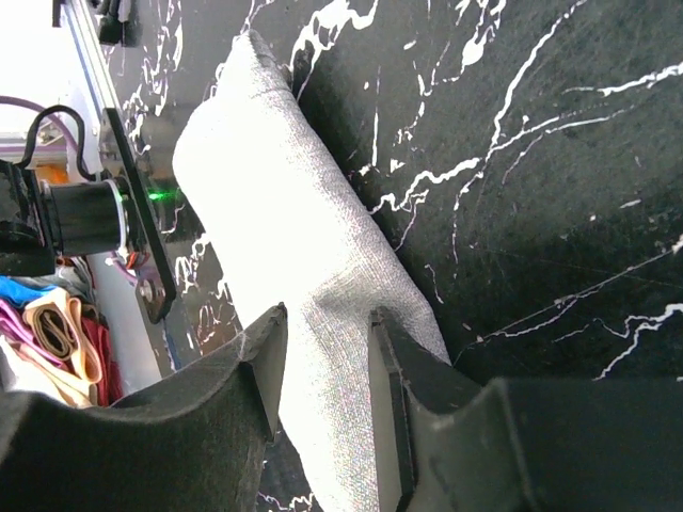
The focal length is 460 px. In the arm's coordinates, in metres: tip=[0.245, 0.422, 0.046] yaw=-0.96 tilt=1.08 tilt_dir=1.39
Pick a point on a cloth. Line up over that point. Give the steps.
Cloth: pixel (267, 191)
Where the gripper would land: (339, 311)
Gap right in the picture ≈ -0.033 m
Gap up in the picture ≈ 0.039 m
Picture right, in the arm's axes = (cos(yaw), sin(yaw)) = (cos(-0.96), sin(-0.96)) = (0.574, -0.819)
Picture up, in the arm's axes = (-sin(yaw), cos(yaw)) = (0.819, 0.574)
Move = gap right * picture right + gap up * picture up = -0.033 * (0.574, -0.819) + 0.039 * (0.819, 0.574) = (0.013, 0.049) m
Target = tip + move = (0.245, 0.422) + (0.013, 0.049) = (0.258, 0.471) m
Length of the move = sqrt(0.013^2 + 0.049^2) = 0.051 m
Already lined up (within 0.02 m)? 0.051 >= 0.02, so no
